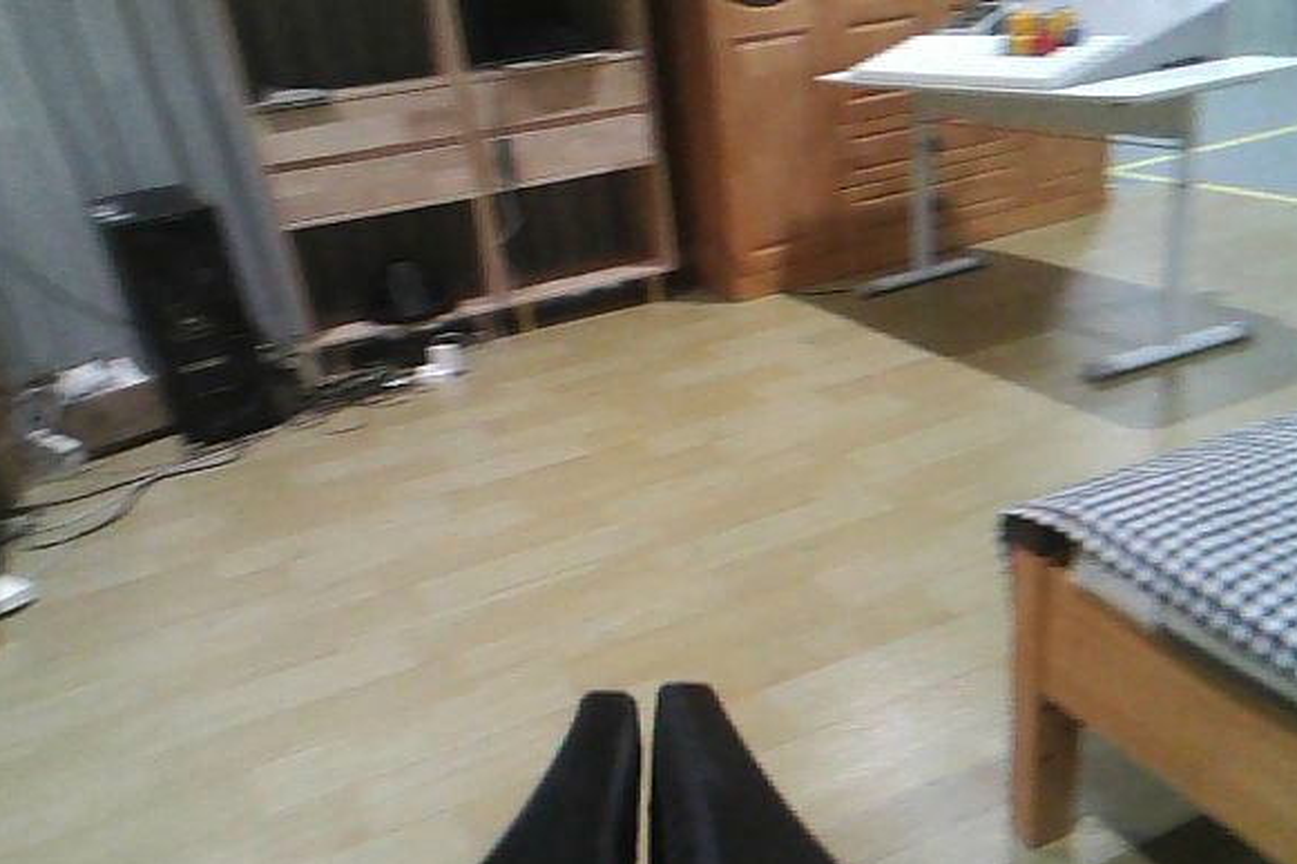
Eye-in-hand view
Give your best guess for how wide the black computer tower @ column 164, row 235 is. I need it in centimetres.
about 25.6 cm
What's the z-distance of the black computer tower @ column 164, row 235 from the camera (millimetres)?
about 2695 mm
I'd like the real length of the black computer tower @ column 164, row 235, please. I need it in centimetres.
about 68.1 cm
